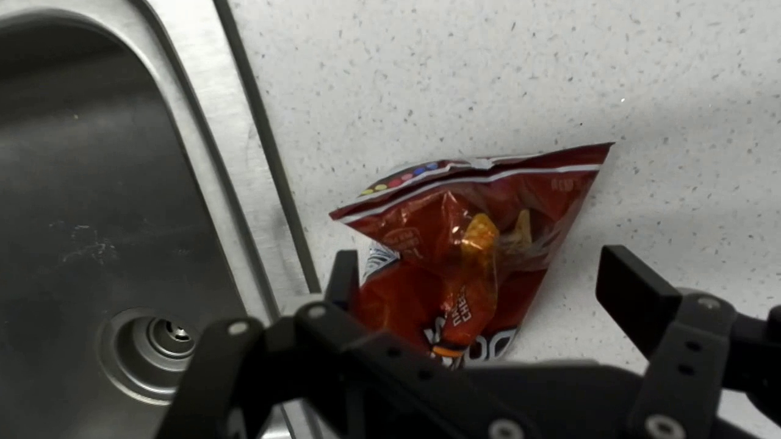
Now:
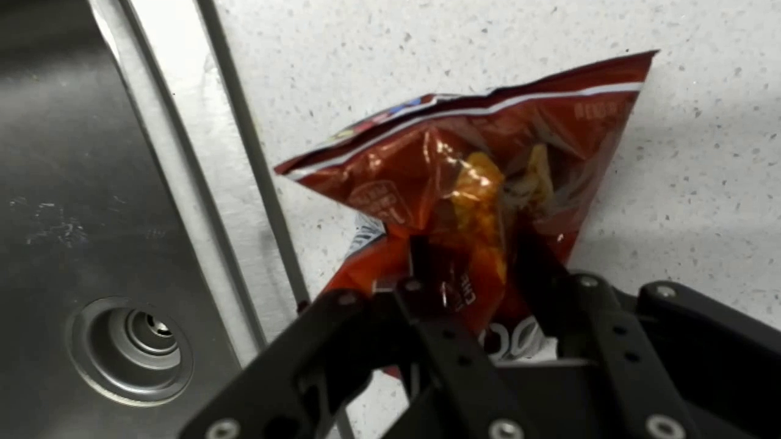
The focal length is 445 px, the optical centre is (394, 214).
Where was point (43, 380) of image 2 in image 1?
[73, 382]
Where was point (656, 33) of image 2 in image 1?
[603, 111]
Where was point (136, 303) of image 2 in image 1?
[161, 313]
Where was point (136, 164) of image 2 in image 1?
[165, 192]
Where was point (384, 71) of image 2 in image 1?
[392, 137]
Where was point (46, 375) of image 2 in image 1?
[76, 378]
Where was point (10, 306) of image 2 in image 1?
[45, 317]
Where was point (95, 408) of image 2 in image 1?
[123, 407]
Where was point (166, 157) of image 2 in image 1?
[213, 202]
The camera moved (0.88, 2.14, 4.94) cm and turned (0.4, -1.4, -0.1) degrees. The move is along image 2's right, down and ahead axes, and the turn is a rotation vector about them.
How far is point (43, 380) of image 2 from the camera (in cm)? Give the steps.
Match in image 1: (73, 382)
Lens distortion: small
With the camera's turn undone = (73, 382) rotated by (-0.4, 1.4, 0.1) degrees = (88, 382)
Shift in x = 88 - 43 = 45 px
Pixels from centre = 88 - 394 = -306 px
Depth = (focal length × move right - pixels from centre × move ahead) / shift = (445 × 0.88 - (-306) × 4.94) / 45 = (391.6 - (-1511.64)) / 45 = 1903.24 / 45 = 42.3 cm
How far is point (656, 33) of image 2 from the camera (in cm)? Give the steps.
Match in image 1: (603, 111)
Lens distortion: small
With the camera's turn undone = (603, 111) rotated by (-0.4, 1.4, 0.1) degrees = (616, 113)
Shift in y = 113 - 33 = 80 px
Pixels from centre = 113 - 214 = -101 px
Depth = (focal length × move down - pixels from centre × move ahead) / shift = (445 × 2.14 - (-101) × 4.94) / 80 = (952.3 - (-498.94)) / 80 = 1451.24 / 80 = 18.1 cm
